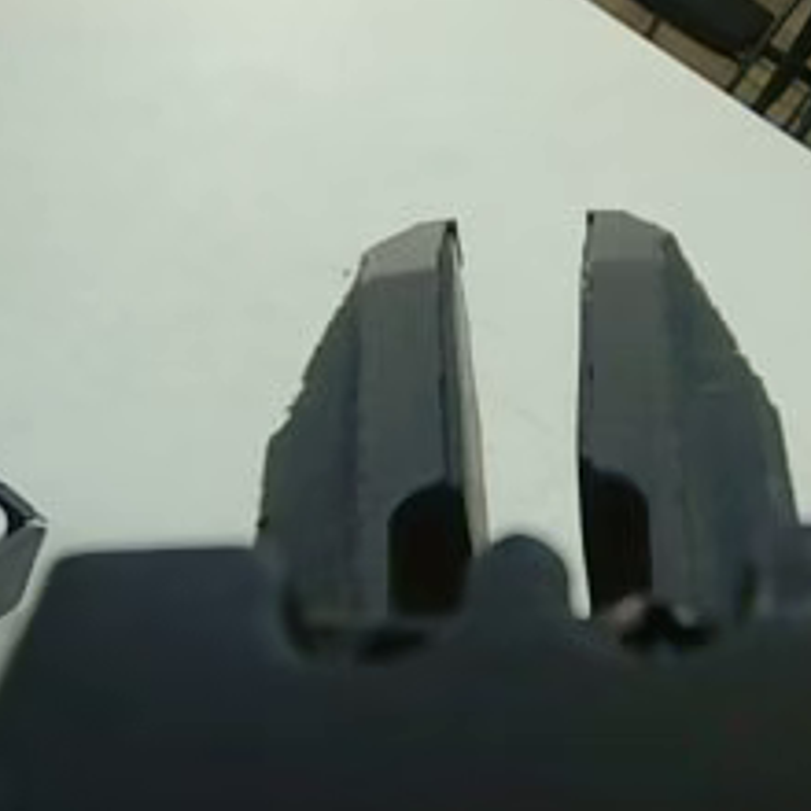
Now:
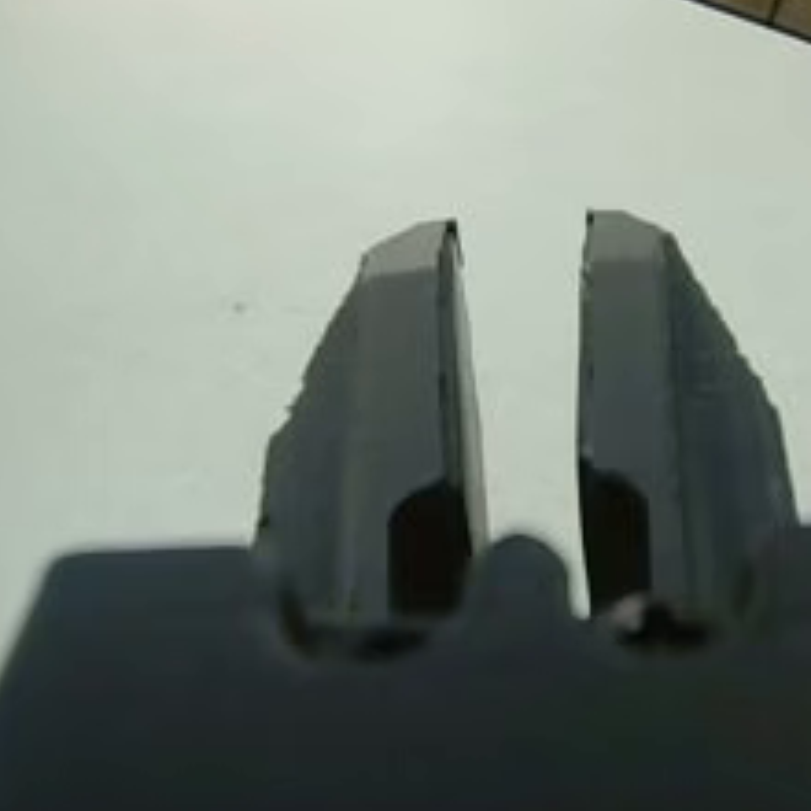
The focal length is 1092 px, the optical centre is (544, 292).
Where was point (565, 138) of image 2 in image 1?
[594, 168]
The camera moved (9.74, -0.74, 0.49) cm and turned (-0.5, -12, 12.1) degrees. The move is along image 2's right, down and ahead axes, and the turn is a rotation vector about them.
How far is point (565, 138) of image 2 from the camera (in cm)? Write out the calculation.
Same point in image 1: (594, 168)
Lens distortion: small
Without the rotation = (594, 168) rotated by (0.5, 12, -12.1) degrees = (798, 122)
Disparity in x = 798 − 565 = 233 px
Pixels from centre = 798 − 544 = 254 px
Depth = (focal length × move right − pixels from centre × move ahead) / disparity = (1092 × 9.74 − 254 × 0.49) / 233 = (10636.08 − 124.46) / 233 = 10511.62 / 233 = 45.1 cm
